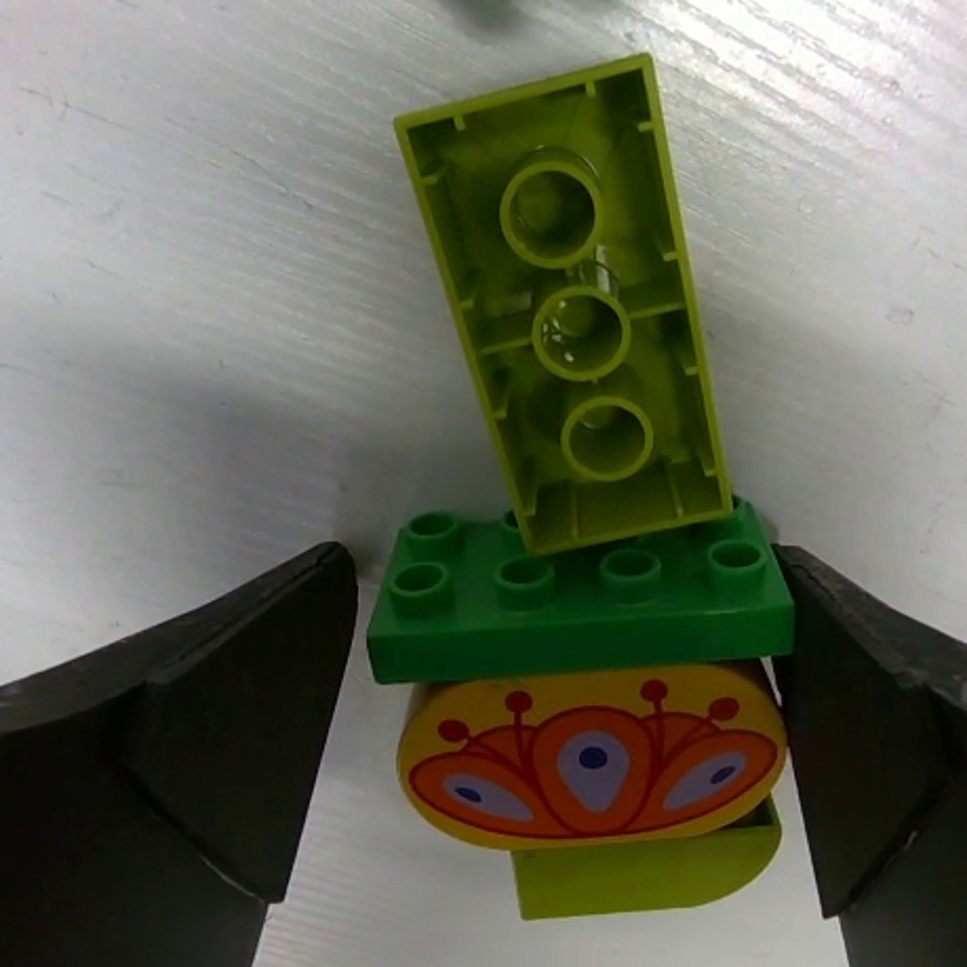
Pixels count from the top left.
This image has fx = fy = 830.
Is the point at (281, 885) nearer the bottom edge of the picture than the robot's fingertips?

yes

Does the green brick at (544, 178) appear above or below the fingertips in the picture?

above

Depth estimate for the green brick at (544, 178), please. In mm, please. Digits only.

105

